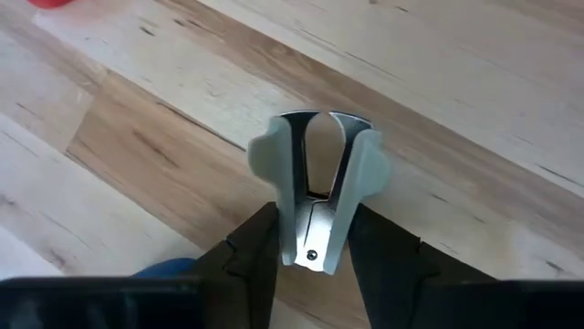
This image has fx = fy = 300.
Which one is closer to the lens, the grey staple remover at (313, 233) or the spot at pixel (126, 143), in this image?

grey staple remover at (313, 233)

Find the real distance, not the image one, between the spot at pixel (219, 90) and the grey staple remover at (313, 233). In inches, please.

2.7

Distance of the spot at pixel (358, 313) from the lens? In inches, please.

4.3

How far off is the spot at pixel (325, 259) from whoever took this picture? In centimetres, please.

10.3

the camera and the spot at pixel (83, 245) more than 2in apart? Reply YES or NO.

YES

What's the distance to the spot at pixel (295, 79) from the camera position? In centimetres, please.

11.7

